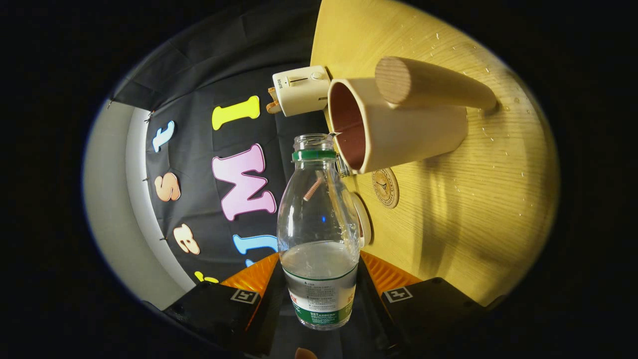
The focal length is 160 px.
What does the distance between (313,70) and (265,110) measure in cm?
43.4

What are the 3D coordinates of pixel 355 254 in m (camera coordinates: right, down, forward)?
(0.022, 0.056, 0.106)

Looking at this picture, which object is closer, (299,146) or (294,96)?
(299,146)

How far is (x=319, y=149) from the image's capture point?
0.10 m

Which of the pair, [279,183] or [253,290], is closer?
[253,290]

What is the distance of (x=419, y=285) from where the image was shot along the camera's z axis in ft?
0.22

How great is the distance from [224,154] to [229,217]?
35.8 centimetres

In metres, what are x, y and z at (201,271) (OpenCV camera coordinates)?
(-0.817, 0.650, 0.698)

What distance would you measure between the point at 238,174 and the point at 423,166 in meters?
0.73

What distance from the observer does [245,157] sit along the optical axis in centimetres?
68.7

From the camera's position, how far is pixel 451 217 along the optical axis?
0.15 m

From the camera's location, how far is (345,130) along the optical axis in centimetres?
14.3

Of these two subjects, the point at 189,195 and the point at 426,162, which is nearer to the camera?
the point at 426,162

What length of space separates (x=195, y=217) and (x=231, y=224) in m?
0.26

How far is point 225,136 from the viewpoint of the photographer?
2.216 ft

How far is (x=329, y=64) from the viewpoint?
0.36 meters

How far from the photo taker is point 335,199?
10.5 cm

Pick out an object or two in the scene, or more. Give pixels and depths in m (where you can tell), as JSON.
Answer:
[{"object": "wooden table", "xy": [463, 209], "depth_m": 0.129}, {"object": "cream cup", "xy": [398, 132]}, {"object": "white round disc", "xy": [365, 219]}, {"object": "white box-shaped appliance", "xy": [301, 89], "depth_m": 0.354}, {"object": "clear plastic bottle", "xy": [319, 214]}, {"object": "thick wooden handle", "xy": [423, 85]}]
